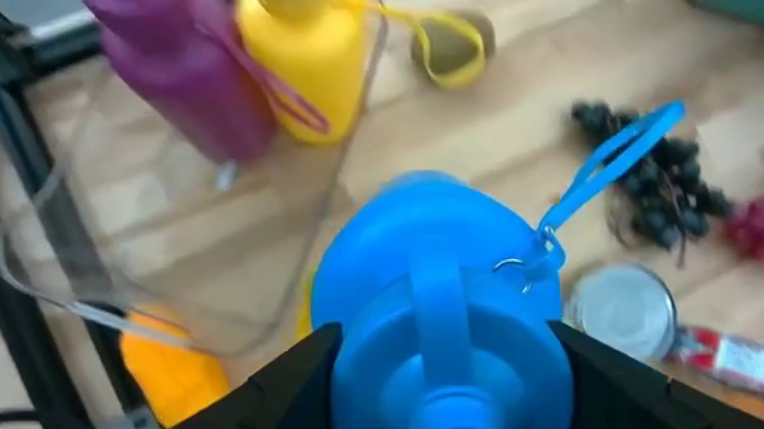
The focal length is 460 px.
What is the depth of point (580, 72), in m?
0.42
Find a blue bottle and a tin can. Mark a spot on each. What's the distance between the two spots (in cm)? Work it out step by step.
Blue bottle: at (437, 290), depth: about 7.8 cm
Tin can: at (620, 309), depth: about 36.9 cm
Offset across the image: about 17.2 cm
Depth offset = 36.9 - 7.8 = 29.1 cm
Total distance = sqrt(offset across the image^2 + depth offset^2) = sqrt(17.2^2 + 29.1^2) = 33.8 cm
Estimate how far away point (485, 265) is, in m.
0.11
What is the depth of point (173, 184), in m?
0.38
